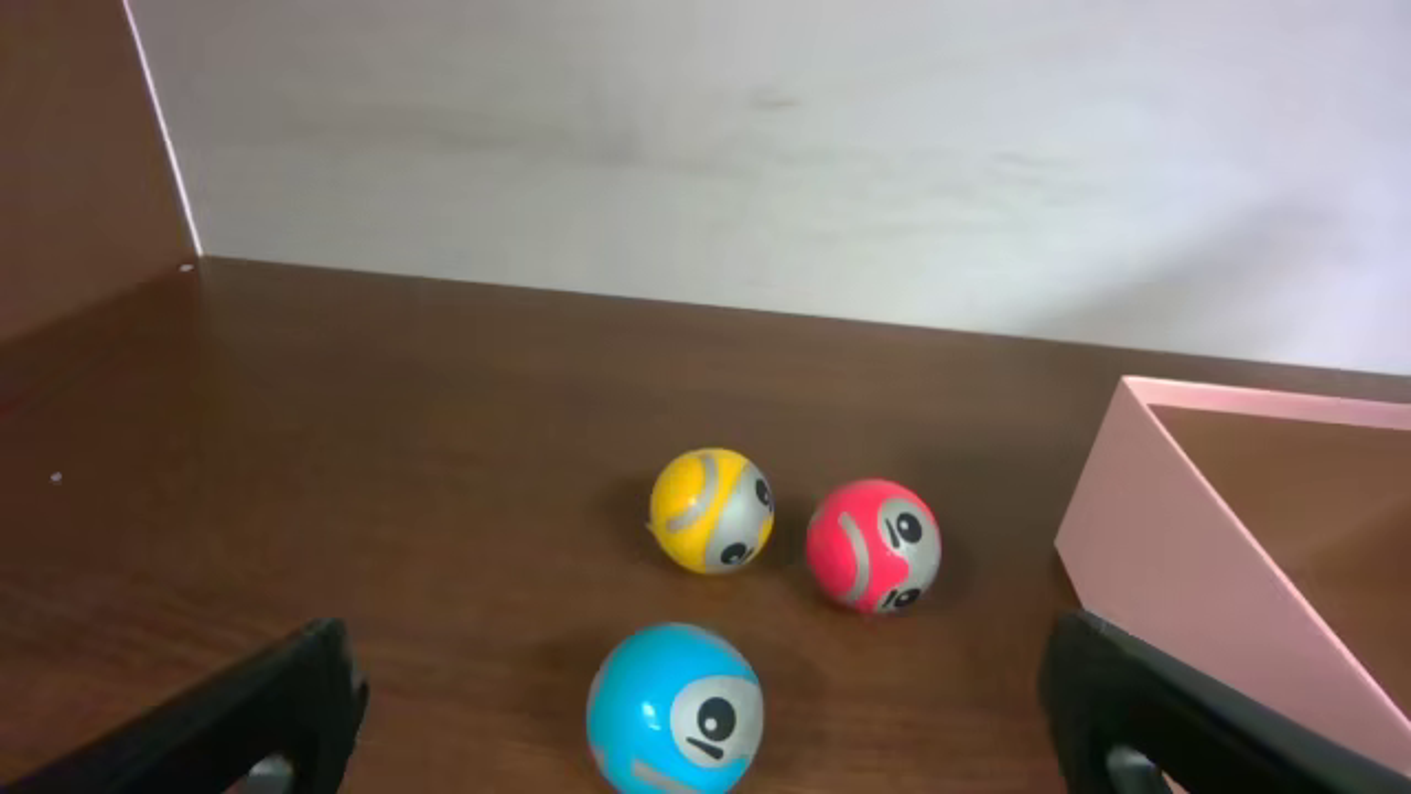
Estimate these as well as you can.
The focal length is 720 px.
Switching sharp focus from the yellow ball located at (x=713, y=497) to the blue ball located at (x=673, y=695), should the focus distance move nearer or farther?
A: nearer
B: farther

A

Suppose a cable pulls the blue ball located at (x=673, y=695) and the yellow ball located at (x=713, y=497) toward the lens at the same speed. Does the blue ball located at (x=673, y=695) arrive first?
A: no
B: yes

B

